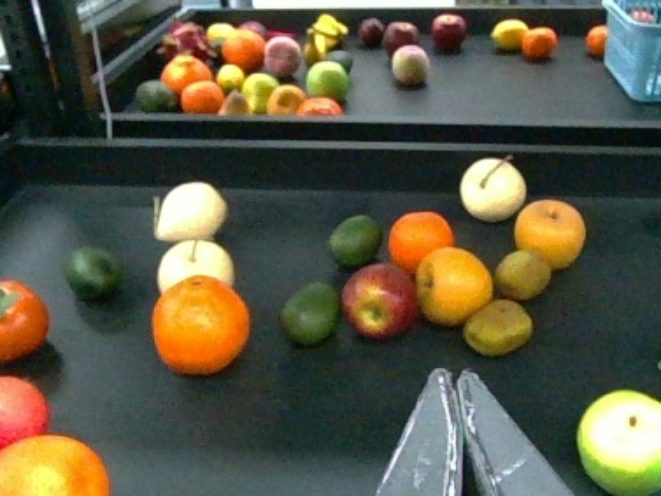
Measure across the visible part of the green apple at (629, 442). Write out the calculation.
True size ≈ 8.8 cm
Endpoints: (600, 487), (658, 400)
Size in pixels = √((658 - 600)² + (487 - 400)²) = 105 px
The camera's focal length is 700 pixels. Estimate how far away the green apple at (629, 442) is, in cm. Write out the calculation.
Distance = focal length · true size / size in pixels = 700 · 8.8 / 105 = 58.7 cm
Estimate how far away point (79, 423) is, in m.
0.659
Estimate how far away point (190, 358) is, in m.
0.678
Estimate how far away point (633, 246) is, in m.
0.917
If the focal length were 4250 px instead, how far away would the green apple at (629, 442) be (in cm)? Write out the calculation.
Distance = focal length · true size / size in pixels = 4250 · 8.8 / 105 = 356.2 cm
